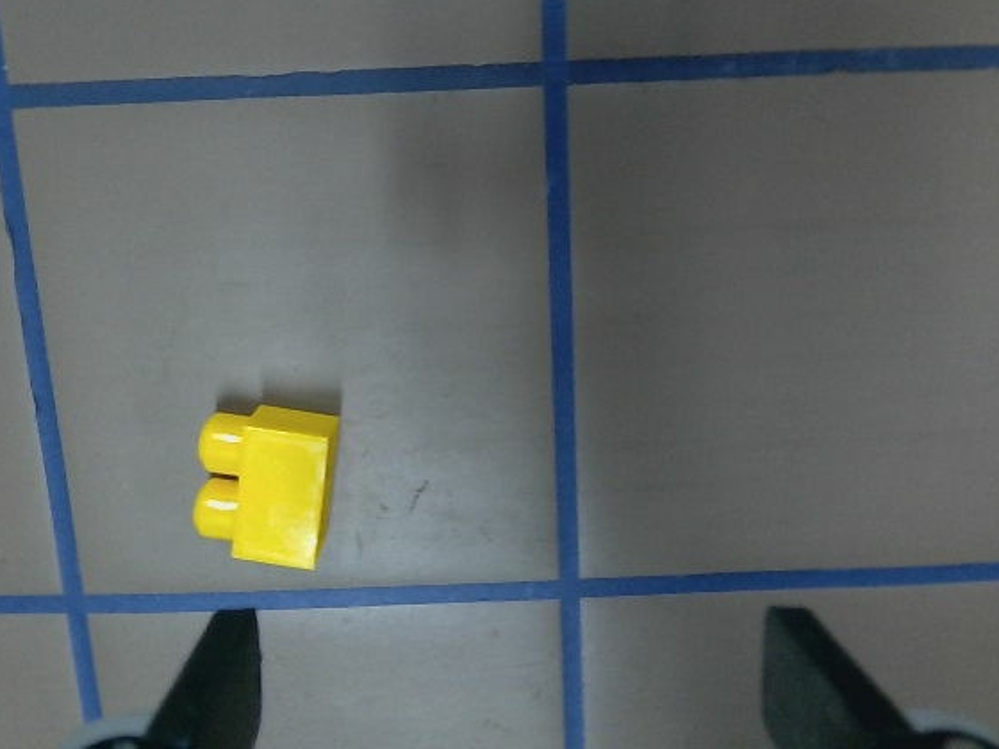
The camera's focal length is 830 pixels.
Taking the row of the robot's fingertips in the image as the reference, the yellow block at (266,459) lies above it.
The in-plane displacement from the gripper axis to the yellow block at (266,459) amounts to 9 cm to the left and 2 cm down.
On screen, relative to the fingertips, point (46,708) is lower.
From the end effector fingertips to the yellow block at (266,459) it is 21 cm.
